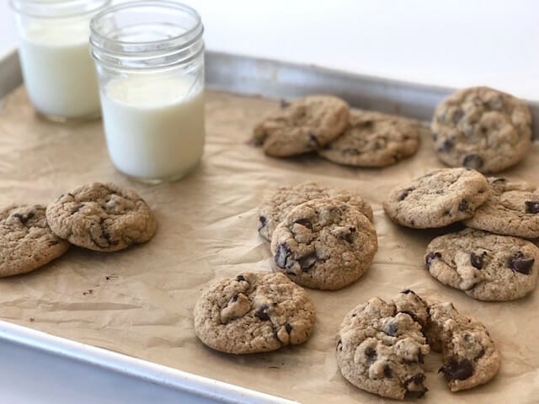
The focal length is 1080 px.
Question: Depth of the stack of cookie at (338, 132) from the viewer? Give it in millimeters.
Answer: The stack of cookie at (338, 132) lies at roughly 728 millimetres from the camera.

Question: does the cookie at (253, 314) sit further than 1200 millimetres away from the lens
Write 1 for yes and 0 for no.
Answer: 0

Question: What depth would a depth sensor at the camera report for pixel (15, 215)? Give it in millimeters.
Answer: The z-distance from the camera to pixel (15, 215) is 647 millimetres.

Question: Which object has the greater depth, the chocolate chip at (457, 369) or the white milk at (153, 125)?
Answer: Between the chocolate chip at (457, 369) and the white milk at (153, 125), the greater distance from the camera belongs to the white milk.

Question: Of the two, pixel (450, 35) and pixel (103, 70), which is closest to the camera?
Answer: Depth-wise, of pixel (450, 35) and pixel (103, 70), the nearer is pixel (103, 70).

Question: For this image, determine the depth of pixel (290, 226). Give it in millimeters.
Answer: From where the picture was taken, pixel (290, 226) is about 621 millimetres away.

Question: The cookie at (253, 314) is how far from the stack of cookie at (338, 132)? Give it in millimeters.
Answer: The 3D distance between the stack of cookie at (338, 132) and the cookie at (253, 314) comes to 191 millimetres.

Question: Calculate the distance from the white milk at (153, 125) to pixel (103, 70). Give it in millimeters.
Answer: The distance of the white milk at (153, 125) from pixel (103, 70) is about 49 millimetres.

